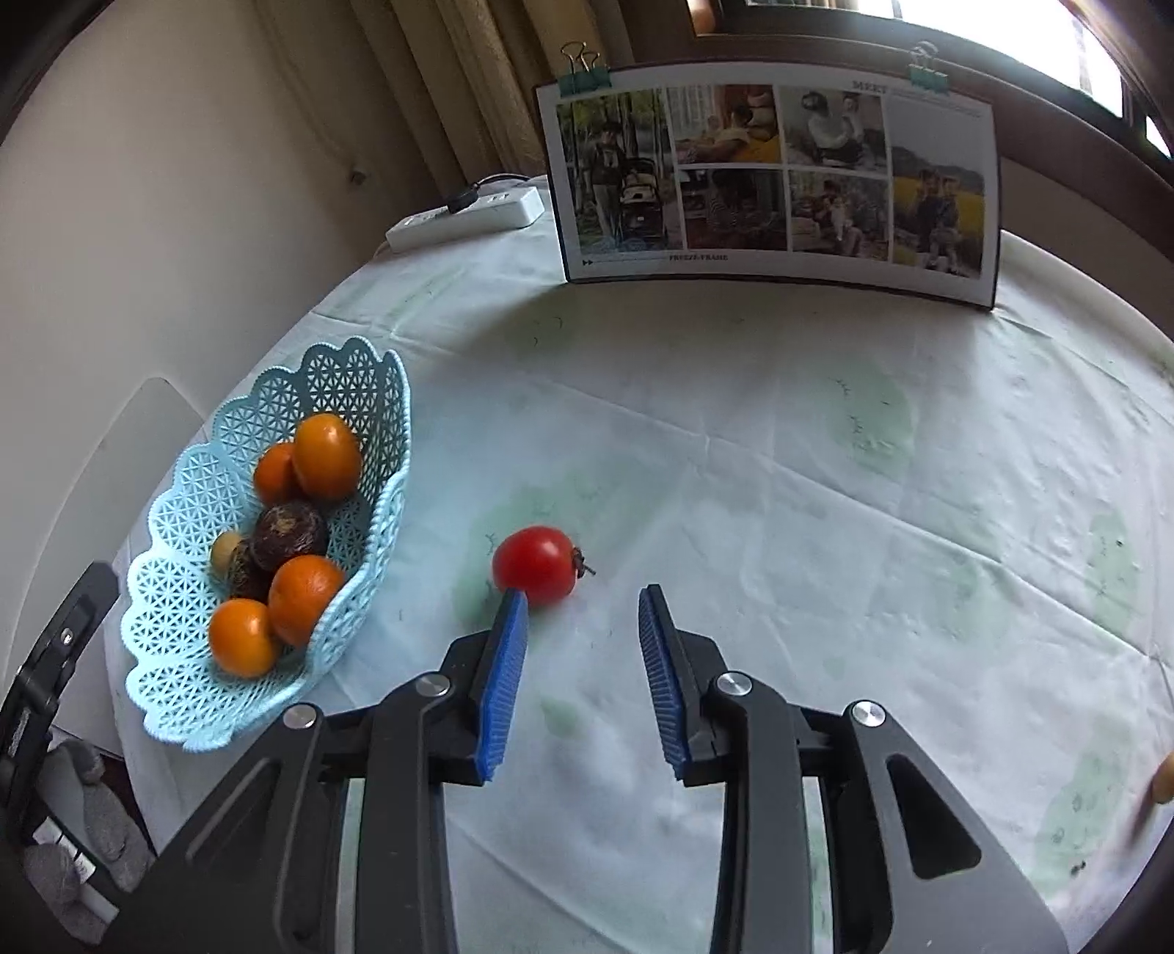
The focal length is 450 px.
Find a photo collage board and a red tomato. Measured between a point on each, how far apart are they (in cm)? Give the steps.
Photo collage board: at (748, 170), depth ≈ 20.1 cm
Red tomato: at (536, 561), depth ≈ 14.4 cm
Gap across the image ≈ 23.3 cm
Depth gap = 20.1 − 14.4 = 5.7 cm
Distance = √(gap across the image² + depth gap²) = √(23.3² + 5.7²) = 24.0 cm
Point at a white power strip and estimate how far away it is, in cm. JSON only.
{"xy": [499, 210], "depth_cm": 36.9}
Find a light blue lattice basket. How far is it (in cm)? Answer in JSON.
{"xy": [360, 382], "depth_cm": 21.1}
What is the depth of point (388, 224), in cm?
67.8
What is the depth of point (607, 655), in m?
0.141
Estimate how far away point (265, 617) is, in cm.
15.5
